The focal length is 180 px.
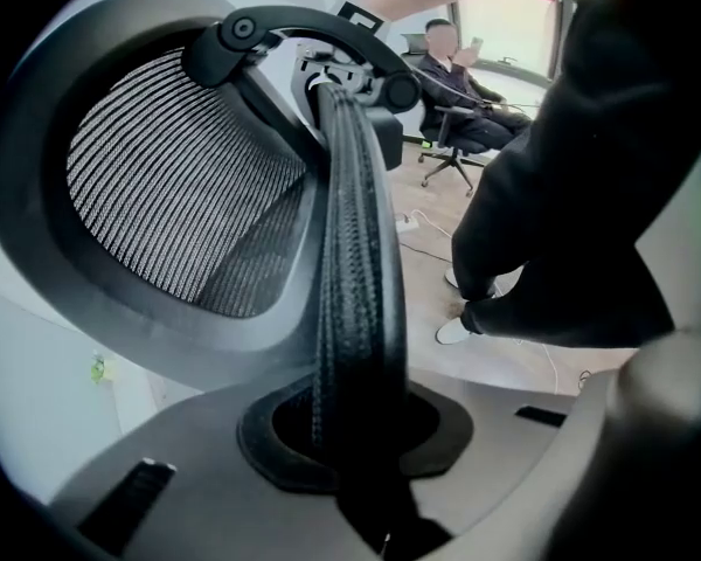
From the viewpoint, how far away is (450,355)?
0.899 m

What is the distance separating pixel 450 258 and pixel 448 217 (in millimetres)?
381

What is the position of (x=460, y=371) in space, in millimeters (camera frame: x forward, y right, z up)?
(849, 635, -523)

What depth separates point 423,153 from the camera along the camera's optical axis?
1.507m

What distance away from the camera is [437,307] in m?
1.025

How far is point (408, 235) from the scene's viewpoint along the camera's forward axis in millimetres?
1270

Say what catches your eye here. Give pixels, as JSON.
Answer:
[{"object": "mesh backrest", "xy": [177, 195]}]

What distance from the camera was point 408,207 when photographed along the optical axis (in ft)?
4.495

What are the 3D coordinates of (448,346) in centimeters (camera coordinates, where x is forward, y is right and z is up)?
(92.4, 57.5, -39.0)

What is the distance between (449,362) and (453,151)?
1.728 metres

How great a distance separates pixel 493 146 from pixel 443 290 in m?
1.117

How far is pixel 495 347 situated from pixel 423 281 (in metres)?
0.626

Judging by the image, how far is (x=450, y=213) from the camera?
1.271 m

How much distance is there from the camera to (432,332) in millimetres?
976

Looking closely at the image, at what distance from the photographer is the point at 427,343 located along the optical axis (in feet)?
3.151
